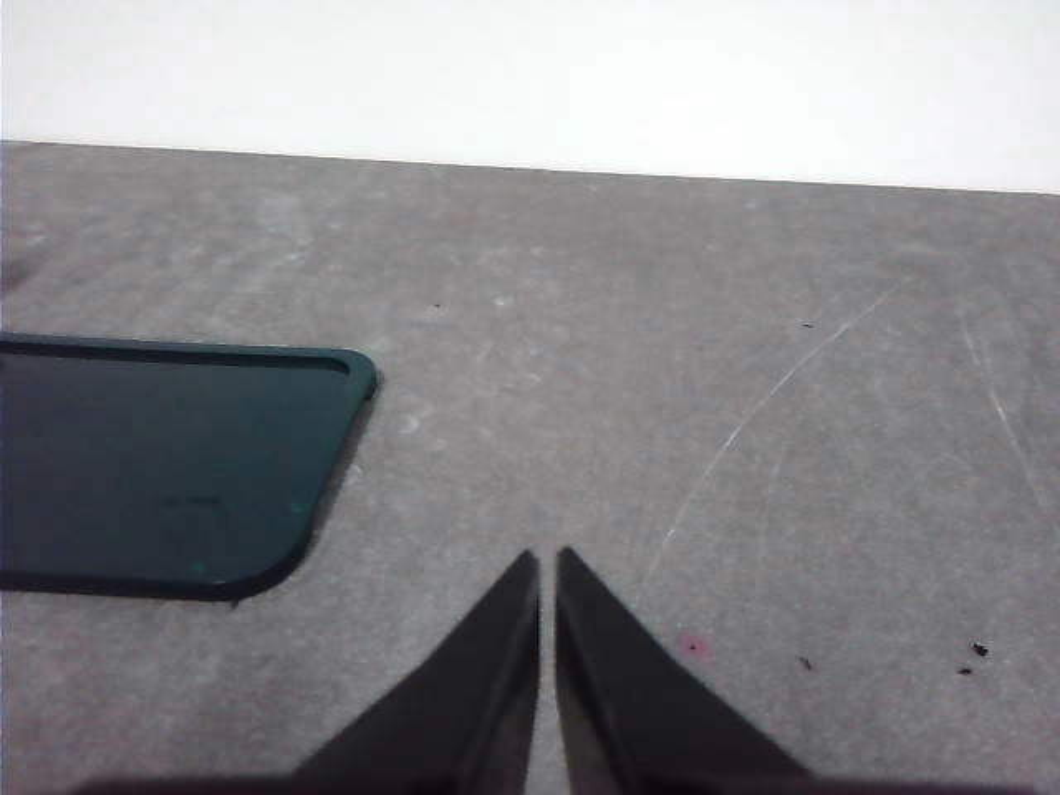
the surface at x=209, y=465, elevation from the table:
0 millimeters
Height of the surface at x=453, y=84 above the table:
70 millimeters
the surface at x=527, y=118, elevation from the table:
46 millimeters
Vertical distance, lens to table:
208 millimeters
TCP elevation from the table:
115 millimeters
